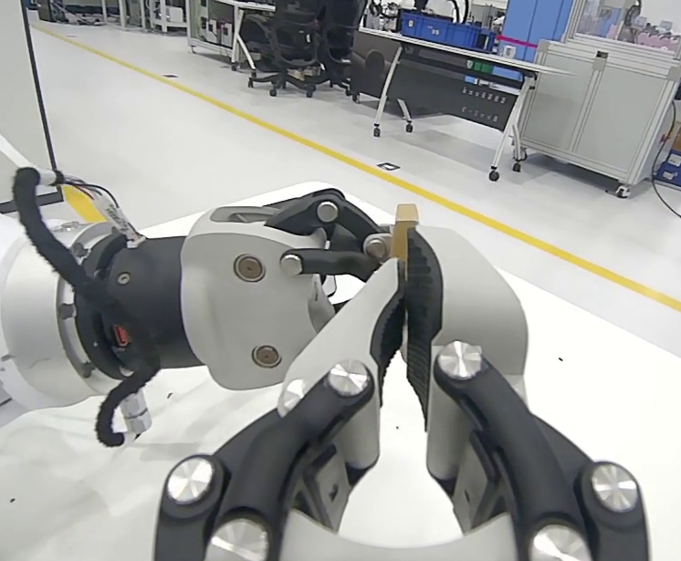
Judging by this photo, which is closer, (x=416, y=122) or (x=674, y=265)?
(x=674, y=265)

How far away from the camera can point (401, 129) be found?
3.34 meters

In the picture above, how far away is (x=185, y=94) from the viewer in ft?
11.57

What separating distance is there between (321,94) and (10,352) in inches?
167.82

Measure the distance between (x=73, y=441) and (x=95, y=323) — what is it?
14.8cm

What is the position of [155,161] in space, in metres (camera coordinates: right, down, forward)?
(-0.986, -0.649, 2.397)

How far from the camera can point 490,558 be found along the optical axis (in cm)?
6.6

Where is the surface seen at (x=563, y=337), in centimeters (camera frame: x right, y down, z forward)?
(20.8, 5.1, 38.6)

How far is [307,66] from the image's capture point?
4.06m

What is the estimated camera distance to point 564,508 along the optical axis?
6.6cm

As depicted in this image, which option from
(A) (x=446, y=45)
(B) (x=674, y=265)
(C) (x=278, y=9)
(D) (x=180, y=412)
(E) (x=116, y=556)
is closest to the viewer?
(E) (x=116, y=556)

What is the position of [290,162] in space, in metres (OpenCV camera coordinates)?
(-0.274, -0.702, 2.559)

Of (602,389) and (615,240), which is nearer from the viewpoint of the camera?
(602,389)

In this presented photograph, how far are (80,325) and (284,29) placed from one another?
436.4 centimetres

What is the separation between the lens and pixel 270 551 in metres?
0.07

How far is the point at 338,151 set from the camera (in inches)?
110.13

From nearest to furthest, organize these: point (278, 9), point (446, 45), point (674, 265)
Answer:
point (674, 265) → point (446, 45) → point (278, 9)

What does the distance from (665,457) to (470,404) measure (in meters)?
0.31

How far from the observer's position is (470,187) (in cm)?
251.3

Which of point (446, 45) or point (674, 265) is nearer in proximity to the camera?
point (674, 265)

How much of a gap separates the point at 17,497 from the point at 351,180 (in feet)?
7.62

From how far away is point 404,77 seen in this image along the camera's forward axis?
2988 mm

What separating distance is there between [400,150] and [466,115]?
1.640 feet
